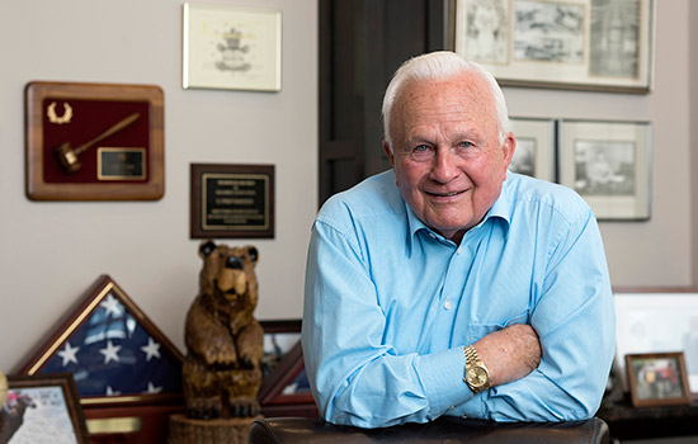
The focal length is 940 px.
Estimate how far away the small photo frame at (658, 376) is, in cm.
362.3
